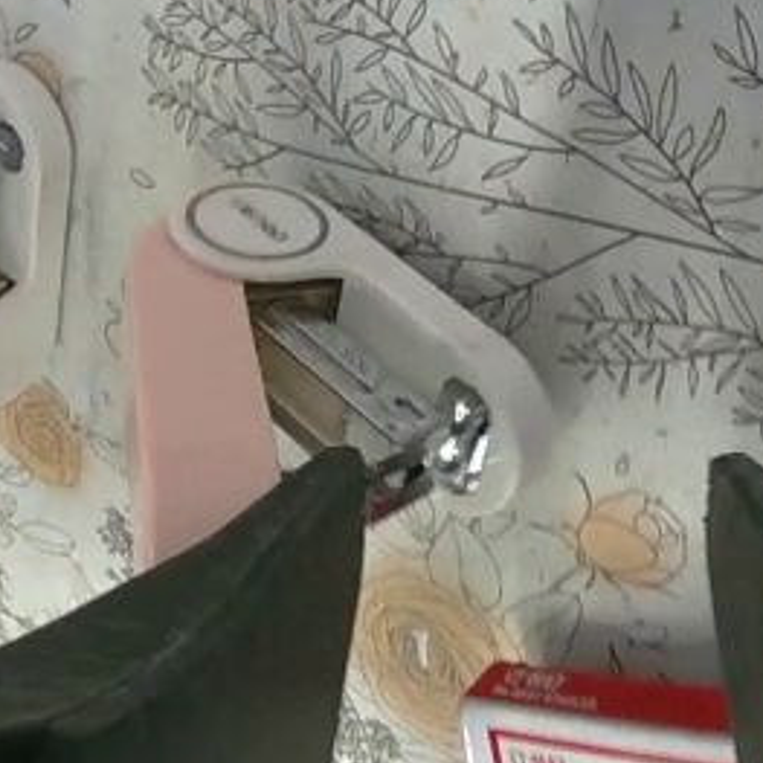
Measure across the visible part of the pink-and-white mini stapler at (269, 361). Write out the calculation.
True span ≈ 4.9 cm
Endpoints: (131, 382), (490, 328)
Span in the image = √((490 - 131)² + (382 - 328)²) = 363 px
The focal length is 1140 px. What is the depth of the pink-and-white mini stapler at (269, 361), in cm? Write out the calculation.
Depth = focal length × true span / span in the image = 1140 × 4.9 / 363 = 15.4 cm
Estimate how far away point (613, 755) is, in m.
0.17
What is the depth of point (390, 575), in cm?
20.7
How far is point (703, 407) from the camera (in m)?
0.16
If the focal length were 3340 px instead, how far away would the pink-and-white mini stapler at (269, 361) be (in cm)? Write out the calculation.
Depth = focal length × true span / span in the image = 3340 × 4.9 / 363 = 45.1 cm
